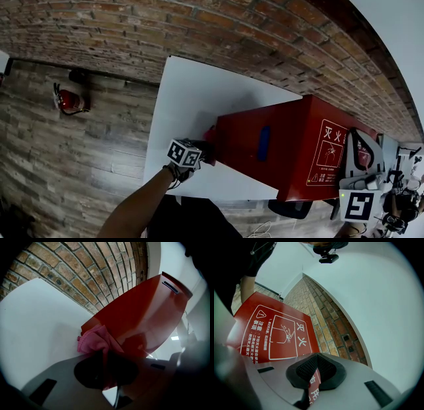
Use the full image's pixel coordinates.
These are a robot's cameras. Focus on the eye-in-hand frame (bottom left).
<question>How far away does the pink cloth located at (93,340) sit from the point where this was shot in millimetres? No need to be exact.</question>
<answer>105</answer>
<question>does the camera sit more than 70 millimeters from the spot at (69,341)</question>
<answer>yes</answer>
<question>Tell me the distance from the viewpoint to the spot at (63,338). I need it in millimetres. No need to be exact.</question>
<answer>114</answer>
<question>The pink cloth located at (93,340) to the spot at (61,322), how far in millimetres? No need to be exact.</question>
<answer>129</answer>
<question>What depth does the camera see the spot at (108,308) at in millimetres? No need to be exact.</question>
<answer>152</answer>
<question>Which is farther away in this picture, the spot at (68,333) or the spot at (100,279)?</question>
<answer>spot at (100,279)</answer>
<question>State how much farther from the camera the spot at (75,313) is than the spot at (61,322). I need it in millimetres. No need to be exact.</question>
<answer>102</answer>
